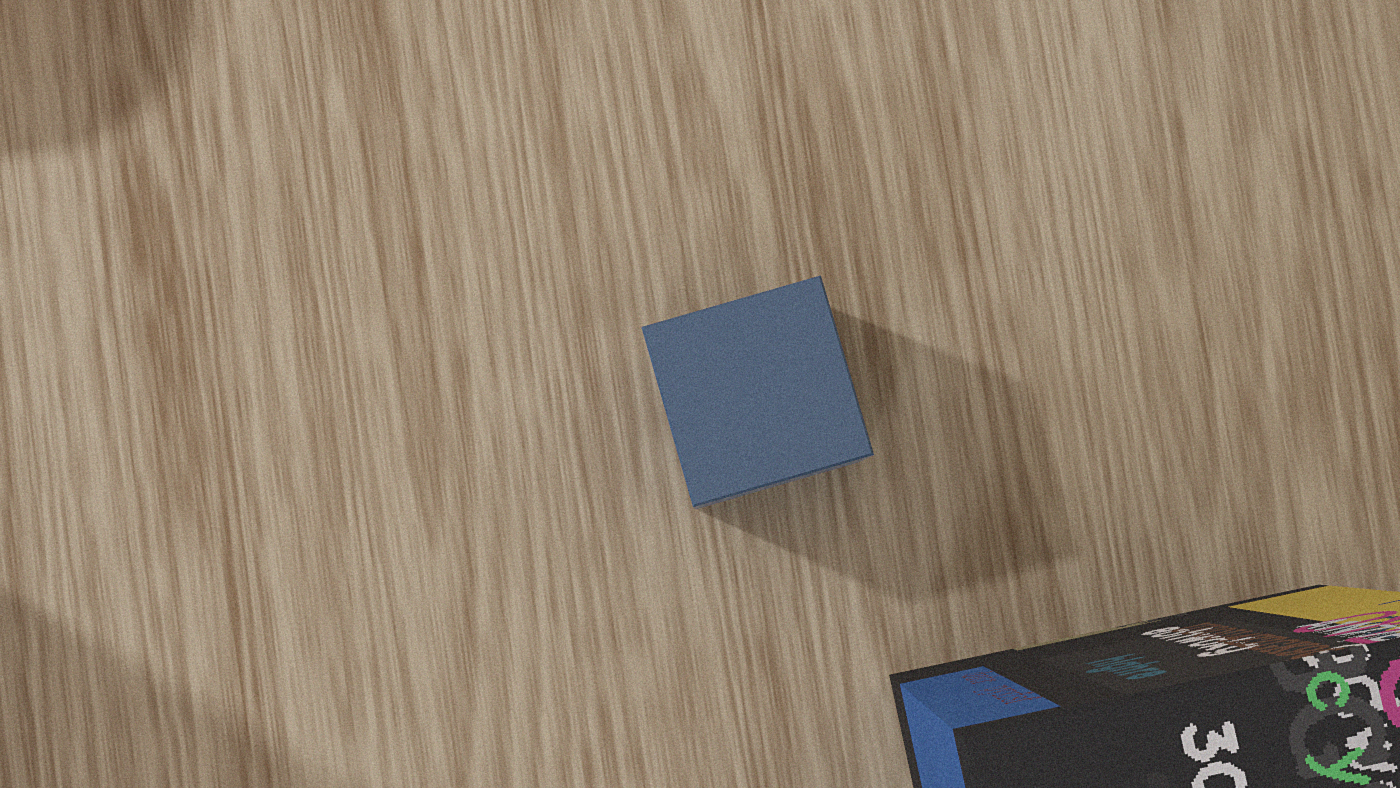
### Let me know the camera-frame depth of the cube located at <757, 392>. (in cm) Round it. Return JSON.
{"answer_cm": 24}

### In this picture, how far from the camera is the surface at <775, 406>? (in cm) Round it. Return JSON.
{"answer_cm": 24}

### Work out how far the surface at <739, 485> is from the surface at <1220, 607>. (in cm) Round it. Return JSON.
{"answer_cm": 8}

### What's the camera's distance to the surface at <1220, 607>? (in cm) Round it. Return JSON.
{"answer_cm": 26}

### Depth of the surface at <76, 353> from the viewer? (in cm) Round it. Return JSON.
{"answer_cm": 27}

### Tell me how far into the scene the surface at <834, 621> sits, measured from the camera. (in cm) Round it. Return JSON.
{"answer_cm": 26}

